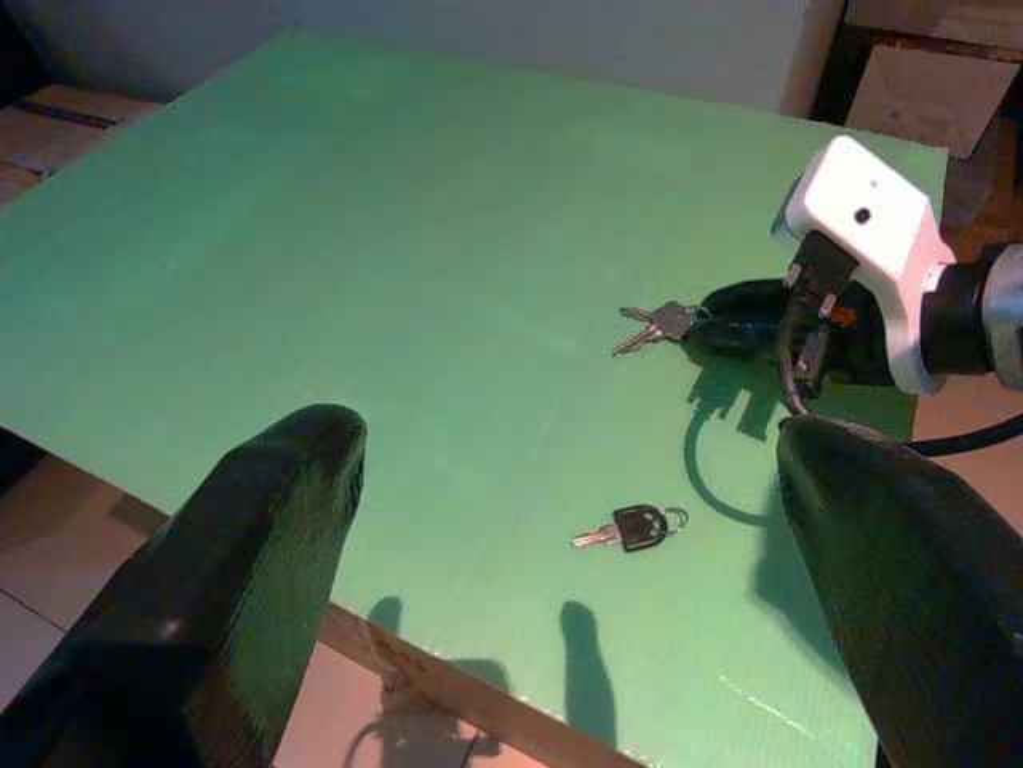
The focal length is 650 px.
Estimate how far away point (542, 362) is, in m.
0.358
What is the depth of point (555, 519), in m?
0.301
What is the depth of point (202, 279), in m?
0.413
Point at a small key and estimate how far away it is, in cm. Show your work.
Pixel: (636, 528)
Edge pixels: (572, 543), (667, 520)
Size in pixels = sqrt((667 - 572)^2 + (543 - 520)^2) = 98 px
Physical size ≈ 4.5 cm
Depth = focal length * physical size / size in pixels = 650 * 4.5 / 98 = 29.8 cm
